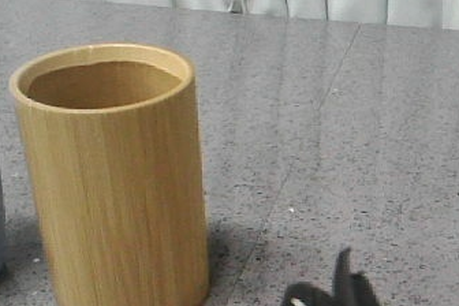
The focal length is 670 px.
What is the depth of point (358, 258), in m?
0.40
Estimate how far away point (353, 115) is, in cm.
57.5
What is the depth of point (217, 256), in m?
0.40
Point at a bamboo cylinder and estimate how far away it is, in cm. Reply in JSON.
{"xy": [112, 280], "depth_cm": 32.0}
